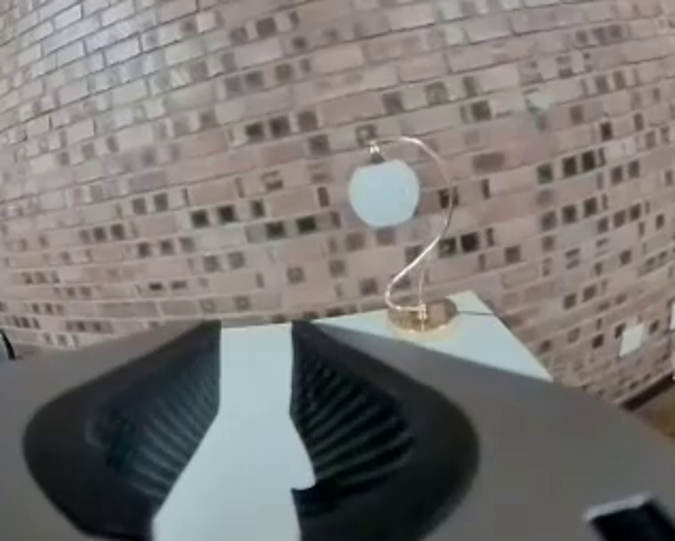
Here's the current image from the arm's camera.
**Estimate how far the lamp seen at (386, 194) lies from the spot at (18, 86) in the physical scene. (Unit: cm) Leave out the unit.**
114.4

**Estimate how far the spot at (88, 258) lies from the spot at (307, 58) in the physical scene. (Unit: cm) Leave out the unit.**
85.6

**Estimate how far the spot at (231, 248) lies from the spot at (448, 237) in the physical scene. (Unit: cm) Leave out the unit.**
53.7

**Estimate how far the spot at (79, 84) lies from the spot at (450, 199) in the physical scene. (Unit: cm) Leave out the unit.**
103.8

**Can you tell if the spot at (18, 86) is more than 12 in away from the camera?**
yes

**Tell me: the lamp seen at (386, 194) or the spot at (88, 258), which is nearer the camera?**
lamp seen at (386, 194)

